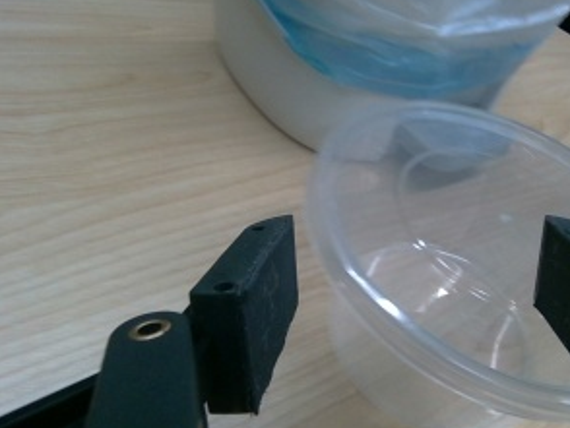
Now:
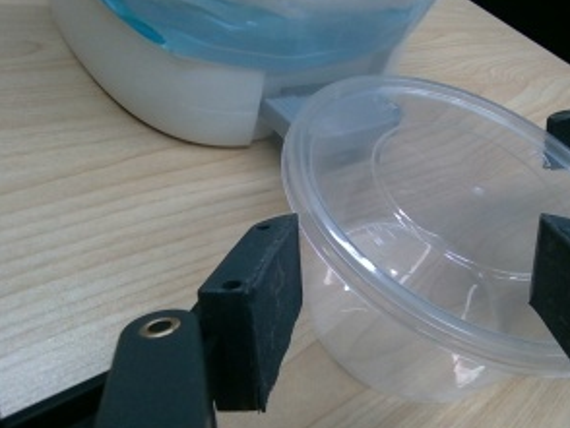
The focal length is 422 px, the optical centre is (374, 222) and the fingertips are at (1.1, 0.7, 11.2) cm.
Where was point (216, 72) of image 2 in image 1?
[368, 99]
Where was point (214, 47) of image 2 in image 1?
[371, 79]
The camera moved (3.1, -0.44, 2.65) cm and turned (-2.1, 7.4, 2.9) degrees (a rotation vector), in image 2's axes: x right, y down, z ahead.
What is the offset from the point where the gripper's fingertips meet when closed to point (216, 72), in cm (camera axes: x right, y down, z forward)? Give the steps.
Match in image 1: (368, 99)
Lens distortion: small
Without the rotation = (368, 99) rotated by (2.1, -7.4, -2.9) degrees = (306, 82)
Shift in x = 306 - 216 = 90 px
Pixels from centre = 306 - 374 = -68 px
Depth = (focal length * move right - pixels from centre * move ahead) / shift = (422 * 3.1 - (-68) * 2.65) / 90 = (1308.2 - (-180.2)) / 90 = 1488.4 / 90 = 16.5 cm
Right of the camera = (x - centre x) * depth / focal length = (216 - 374) * 16.5 / 422 = -6.2 cm
Down from the camera = (y - centre y) * depth / focal length = (72 - 222) * 16.5 / 422 = -5.9 cm
Offset = (right, down, depth) - fingertips = (-6.2, -5.9, 16.5) - (1.1, 0.7, 11.2) = (-7.3, -6.6, 5.3) cm
Would closing now pinch that exact spot? no
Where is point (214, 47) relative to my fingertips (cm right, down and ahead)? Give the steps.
Match in image 1: (371, 79)
Lens distortion: small
Without the rotation = (371, 79) rotated by (2.1, -7.4, -2.9) degrees = (308, 62)
Shift in x = 308 - 214 = 94 px
Pixels from centre = 308 - 374 = -66 px
Depth = (focal length * move right - pixels from centre * move ahead) / shift = (422 * 3.1 - (-66) * 2.65) / 94 = (1308.2 - (-174.9)) / 94 = 1483.1 / 94 = 15.8 cm
Right of the camera = (x - centre x) * depth / focal length = (214 - 374) * 15.8 / 422 = -6.0 cm
Down from the camera = (y - centre y) * depth / focal length = (47 - 222) * 15.8 / 422 = -6.6 cm
Offset = (right, down, depth) - fingertips = (-6.0, -6.6, 15.8) - (1.1, 0.7, 11.2) = (-7.1, -7.3, 4.6) cm
Would closing now pinch that exact spot? no
